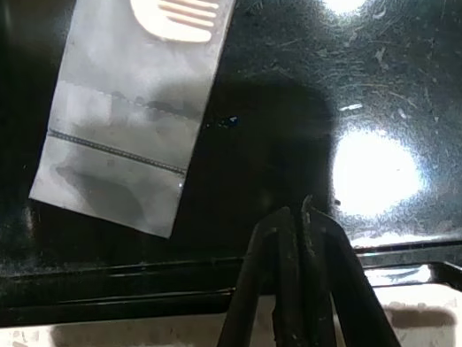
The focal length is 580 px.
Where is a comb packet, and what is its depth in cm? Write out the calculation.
Pixel: (134, 80)
Endpoints: (66, 45), (212, 85)
Size in the image = √((212 − 66)² + (85 − 45)²) = 151 px
Actual size ≈ 4.0 cm
Distance from the camera = focal length × actual size / size in the image = 580 × 4.0 / 151 = 15.4 cm
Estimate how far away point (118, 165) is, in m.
0.16
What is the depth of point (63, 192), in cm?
15.8
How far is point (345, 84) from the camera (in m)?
0.15
